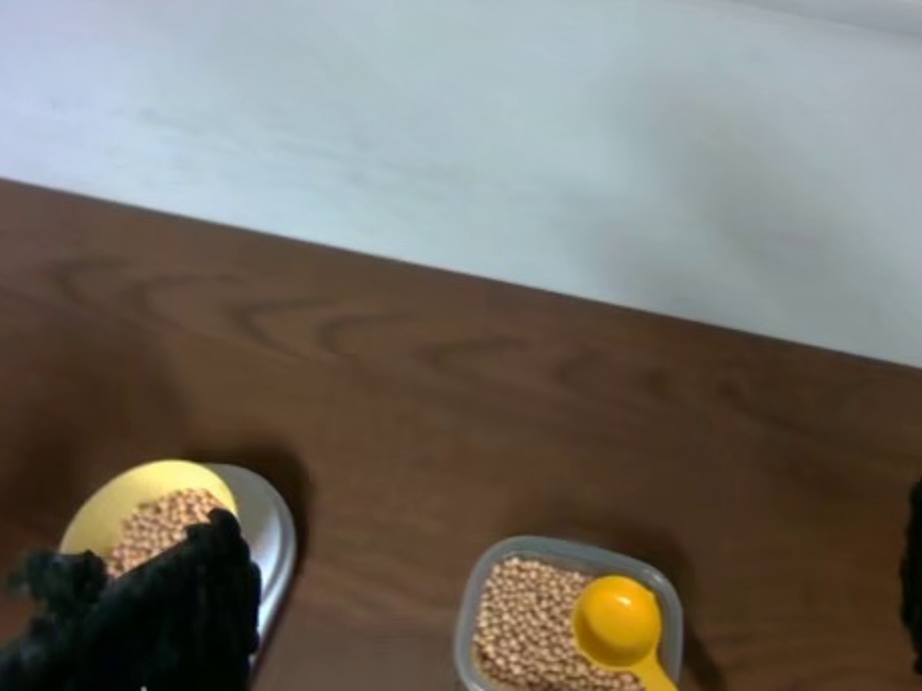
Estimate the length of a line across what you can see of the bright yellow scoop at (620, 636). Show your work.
Actual size ≈ 6.3 cm
Opposite edges: (577, 645), (660, 629)
Apparent size = √((660 − 577)² + (645 − 629)²) = 85 px
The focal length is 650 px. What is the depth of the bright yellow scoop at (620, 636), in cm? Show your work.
Depth = focal length × actual size / apparent size = 650 × 6.3 / 85 = 48.2 cm
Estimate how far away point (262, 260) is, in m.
0.70
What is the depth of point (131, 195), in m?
0.70
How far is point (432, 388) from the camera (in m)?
0.64
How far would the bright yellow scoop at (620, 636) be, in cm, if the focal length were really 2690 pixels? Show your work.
Depth = focal length × actual size / apparent size = 2690 × 6.3 / 85 = 199.4 cm
